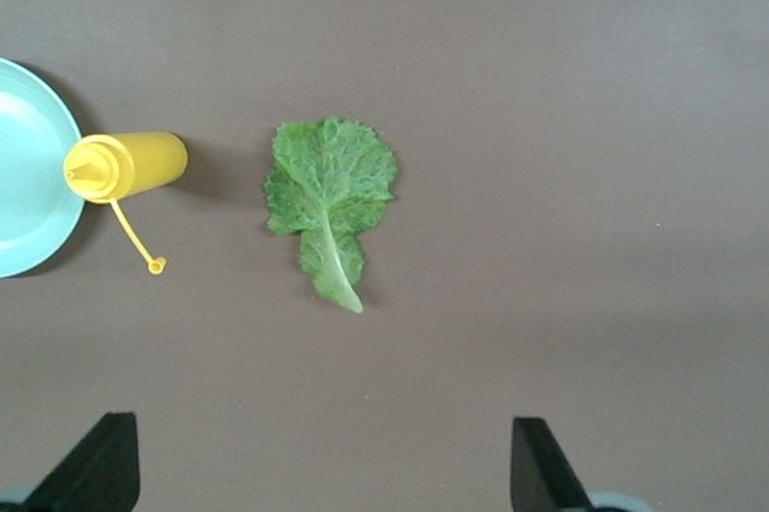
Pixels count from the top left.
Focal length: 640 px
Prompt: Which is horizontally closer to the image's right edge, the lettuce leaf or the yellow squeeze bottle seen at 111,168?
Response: the lettuce leaf

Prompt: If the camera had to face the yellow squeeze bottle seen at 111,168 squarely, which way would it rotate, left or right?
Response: left

